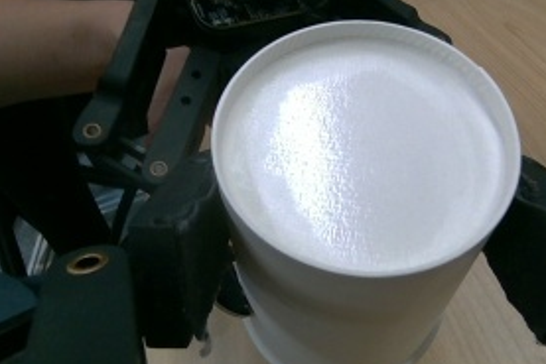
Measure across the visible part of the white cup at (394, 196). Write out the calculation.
Actual span ≈ 4.9 cm
Edge pixels: (235, 229), (519, 171)
Span in the image = √((519 − 235)² + (229 − 171)²) = 290 px
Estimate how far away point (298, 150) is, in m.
0.081
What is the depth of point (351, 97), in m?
0.087
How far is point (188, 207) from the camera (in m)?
0.071
